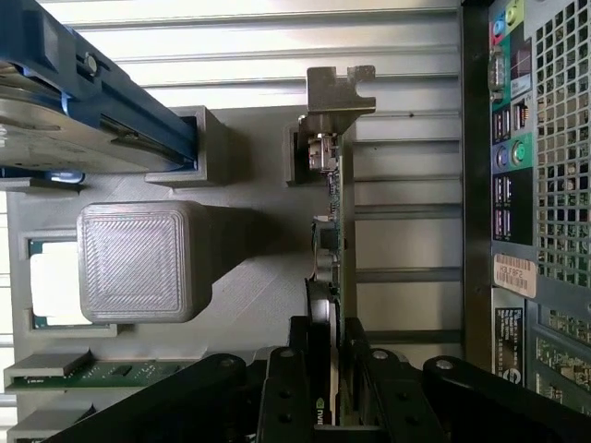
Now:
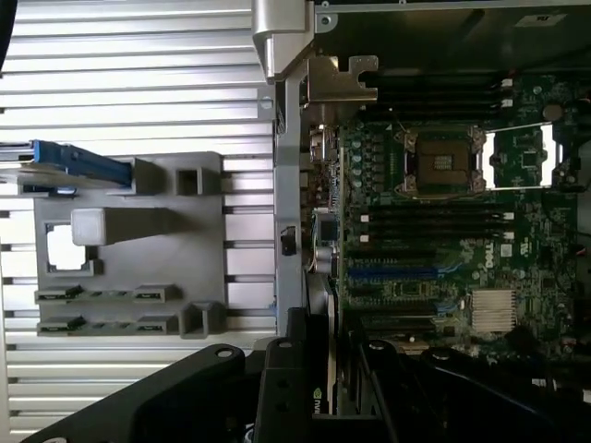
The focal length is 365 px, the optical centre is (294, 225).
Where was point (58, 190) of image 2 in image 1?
[50, 176]
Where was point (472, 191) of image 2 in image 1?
out of view
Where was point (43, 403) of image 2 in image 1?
out of view
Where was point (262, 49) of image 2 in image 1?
out of view
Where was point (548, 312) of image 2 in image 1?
out of view
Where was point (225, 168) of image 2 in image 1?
[359, 136]
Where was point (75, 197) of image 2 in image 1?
[82, 190]
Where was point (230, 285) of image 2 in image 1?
hidden
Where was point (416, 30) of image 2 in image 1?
out of view
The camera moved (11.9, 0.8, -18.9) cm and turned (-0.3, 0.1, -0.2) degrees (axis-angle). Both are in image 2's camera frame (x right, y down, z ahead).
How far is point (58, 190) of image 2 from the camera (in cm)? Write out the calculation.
Match in image 1: (50, 176)
Lens distortion: small
With the camera's turn undone = (50, 176) rotated by (0.3, -0.1, 0.2) degrees = (49, 173)
Disparity in y = 173 − 190 = -17 px
Pixels from centre = 173 − 225 = -52 px
Depth = (focal length × move down − pixels from centre × move ahead) ÷ disparity = (365 × 0.8 − (-52) × (-18.9)) ÷ (-17) = (292 − 982.8) ÷ (-17) = -690.8 ÷ (-17) = 40.6 cm
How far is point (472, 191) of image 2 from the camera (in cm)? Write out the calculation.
Match in image 1: out of view, so can't triangulate
Depth ≈ 37.9 cm
